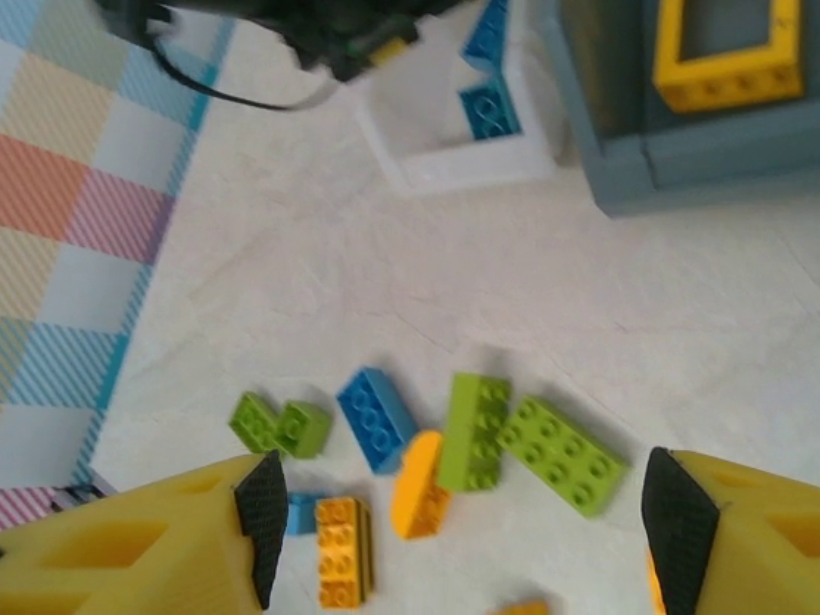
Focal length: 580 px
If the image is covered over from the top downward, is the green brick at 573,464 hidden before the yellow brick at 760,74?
no
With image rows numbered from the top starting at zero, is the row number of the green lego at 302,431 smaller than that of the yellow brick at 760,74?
no
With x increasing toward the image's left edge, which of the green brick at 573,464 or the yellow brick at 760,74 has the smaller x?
the yellow brick
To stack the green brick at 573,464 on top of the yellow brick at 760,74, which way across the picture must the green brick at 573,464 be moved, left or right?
right
